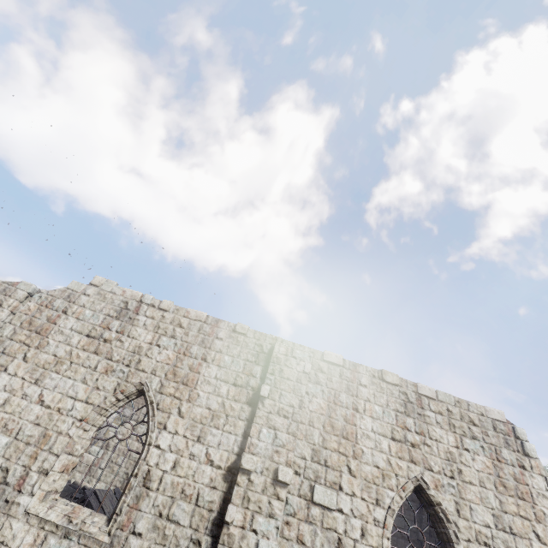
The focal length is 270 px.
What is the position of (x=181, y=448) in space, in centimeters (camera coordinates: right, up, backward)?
(-247, -468, -736)

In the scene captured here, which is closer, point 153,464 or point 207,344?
point 153,464

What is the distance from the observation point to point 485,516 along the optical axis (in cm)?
726

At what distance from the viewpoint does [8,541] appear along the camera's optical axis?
6004 mm

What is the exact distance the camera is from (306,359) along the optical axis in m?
9.01

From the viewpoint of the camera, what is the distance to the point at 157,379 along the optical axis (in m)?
8.30

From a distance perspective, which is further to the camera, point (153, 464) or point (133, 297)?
point (133, 297)

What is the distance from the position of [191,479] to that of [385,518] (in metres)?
5.04

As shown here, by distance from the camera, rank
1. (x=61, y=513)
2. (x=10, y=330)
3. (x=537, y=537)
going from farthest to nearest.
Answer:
(x=10, y=330), (x=537, y=537), (x=61, y=513)

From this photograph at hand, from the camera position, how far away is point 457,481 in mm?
7684

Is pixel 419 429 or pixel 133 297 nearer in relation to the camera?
pixel 419 429

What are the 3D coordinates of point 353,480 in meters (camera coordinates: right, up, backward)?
(2.13, -5.57, -7.38)

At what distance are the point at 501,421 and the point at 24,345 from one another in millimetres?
15170

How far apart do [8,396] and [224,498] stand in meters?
6.53

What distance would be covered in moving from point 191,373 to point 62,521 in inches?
162

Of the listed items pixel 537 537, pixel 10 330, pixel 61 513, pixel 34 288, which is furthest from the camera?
pixel 34 288

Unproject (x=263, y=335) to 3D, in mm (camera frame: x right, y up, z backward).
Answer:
(-377, -2156, -9648)

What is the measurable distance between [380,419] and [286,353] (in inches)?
137

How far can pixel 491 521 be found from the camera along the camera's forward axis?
7207 mm

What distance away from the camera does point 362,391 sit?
885 cm

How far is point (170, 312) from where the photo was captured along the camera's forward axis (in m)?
9.70

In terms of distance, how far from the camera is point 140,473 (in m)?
6.92

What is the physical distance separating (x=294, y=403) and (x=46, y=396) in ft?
23.1
